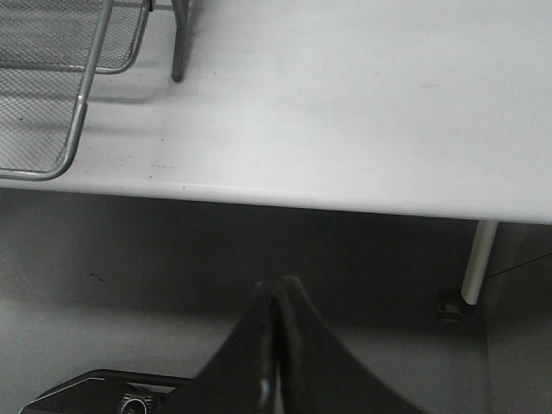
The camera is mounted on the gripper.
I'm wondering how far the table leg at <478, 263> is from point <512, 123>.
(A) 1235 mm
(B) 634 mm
(B)
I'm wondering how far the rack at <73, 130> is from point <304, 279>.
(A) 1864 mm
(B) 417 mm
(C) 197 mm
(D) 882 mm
(D)
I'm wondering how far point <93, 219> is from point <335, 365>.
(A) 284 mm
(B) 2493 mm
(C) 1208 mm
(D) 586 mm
(C)
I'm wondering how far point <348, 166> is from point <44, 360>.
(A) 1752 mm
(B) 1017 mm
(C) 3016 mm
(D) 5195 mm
(B)
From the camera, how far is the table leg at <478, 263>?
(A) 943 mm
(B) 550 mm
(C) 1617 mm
(A)
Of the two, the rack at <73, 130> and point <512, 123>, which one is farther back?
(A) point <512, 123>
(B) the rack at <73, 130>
(A)
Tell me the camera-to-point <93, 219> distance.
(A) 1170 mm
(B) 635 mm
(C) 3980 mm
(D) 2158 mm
(A)
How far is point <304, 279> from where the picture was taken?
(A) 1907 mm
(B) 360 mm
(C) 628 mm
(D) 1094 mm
(D)
